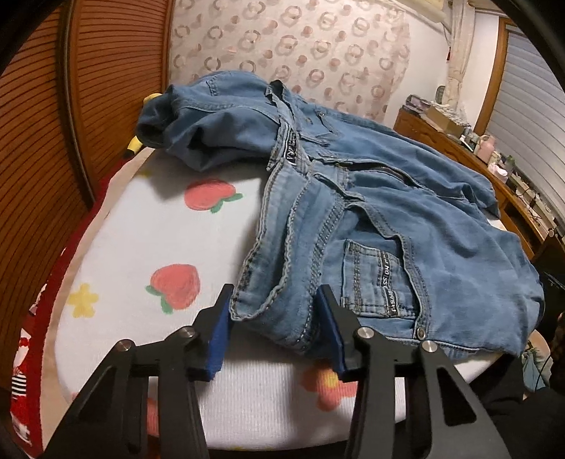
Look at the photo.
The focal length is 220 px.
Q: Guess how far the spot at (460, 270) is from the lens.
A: roughly 15.3 cm
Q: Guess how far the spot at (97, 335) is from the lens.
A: roughly 8.0 cm
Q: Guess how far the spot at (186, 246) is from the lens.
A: roughly 13.8 cm
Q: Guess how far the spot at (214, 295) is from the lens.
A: roughly 11.7 cm
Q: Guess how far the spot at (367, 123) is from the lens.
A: roughly 37.9 cm
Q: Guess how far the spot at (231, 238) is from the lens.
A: roughly 15.0 cm
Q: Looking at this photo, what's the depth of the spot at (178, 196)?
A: roughly 17.4 cm
